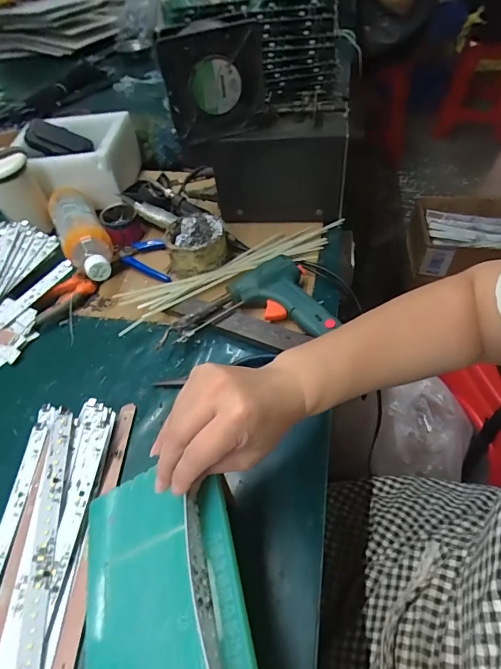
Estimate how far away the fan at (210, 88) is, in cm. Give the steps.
Opposite edges: (194, 22), (194, 142)
Actual size: about 14.7 cm
Size in pixels = 142 - 22 = 120 px
Focal length: about 410 px
Distance from the camera = focal length * actual size / size in pixels = 410 * 14.7 / 120 = 50.2 cm
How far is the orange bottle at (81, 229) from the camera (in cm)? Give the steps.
Opposite edges: (56, 190), (106, 280)
Actual size: about 15.4 cm
Size in pixels = sqrt((106 - 56)^2 + (280 - 190)^2) = 103 px
Distance from the camera = focal length * actual size / size in pixels = 410 * 15.4 / 103 = 61.3 cm
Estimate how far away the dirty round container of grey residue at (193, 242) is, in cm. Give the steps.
Opposite edges: (196, 214), (196, 275)
Actual size: about 8.6 cm
Size in pixels = 275 - 214 = 61 px
Distance from the camera = focal length * actual size / size in pixels = 410 * 8.6 / 61 = 57.8 cm
